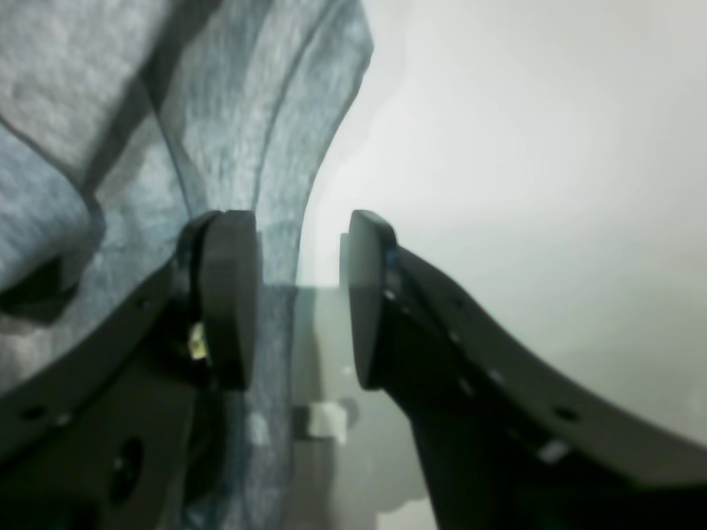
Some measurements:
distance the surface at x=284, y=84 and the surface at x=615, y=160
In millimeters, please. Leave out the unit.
110
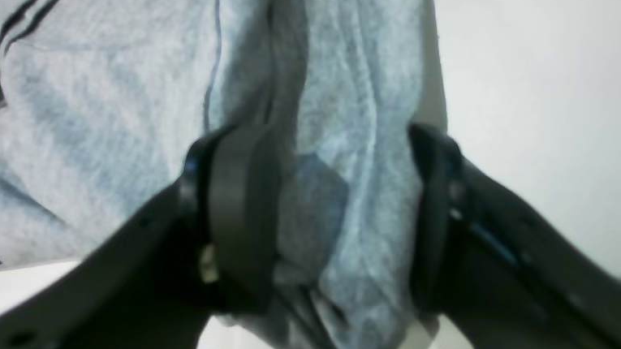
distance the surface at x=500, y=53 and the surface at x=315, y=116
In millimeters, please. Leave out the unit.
48
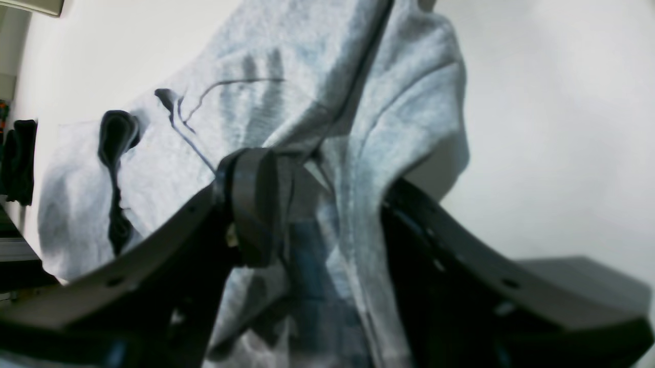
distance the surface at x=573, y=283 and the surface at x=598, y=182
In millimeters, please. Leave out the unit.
27
